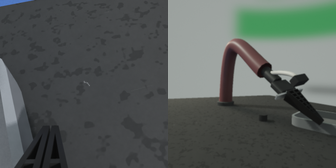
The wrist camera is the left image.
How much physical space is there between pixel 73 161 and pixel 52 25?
137 mm

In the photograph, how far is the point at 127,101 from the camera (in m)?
0.152

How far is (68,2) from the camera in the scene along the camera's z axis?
9.30 inches

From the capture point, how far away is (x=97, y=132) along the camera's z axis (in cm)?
14.1

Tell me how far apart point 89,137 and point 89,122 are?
0.036 ft

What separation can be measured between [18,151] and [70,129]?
0.043 metres

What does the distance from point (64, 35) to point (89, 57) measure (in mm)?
39

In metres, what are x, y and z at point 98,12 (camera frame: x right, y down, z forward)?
(0.015, -0.070, 0.217)

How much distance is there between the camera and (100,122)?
14.5 cm

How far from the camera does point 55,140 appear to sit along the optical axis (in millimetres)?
99

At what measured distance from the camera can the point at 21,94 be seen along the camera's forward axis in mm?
169

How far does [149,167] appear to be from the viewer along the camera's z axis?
12.4 centimetres

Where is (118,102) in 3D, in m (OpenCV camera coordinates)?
(0.024, 0.013, 0.152)

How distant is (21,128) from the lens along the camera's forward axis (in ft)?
0.409

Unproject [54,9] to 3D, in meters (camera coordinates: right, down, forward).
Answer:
(-0.031, -0.079, 0.233)

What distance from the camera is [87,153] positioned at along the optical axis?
134 mm

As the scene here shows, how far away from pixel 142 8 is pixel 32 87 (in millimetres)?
126
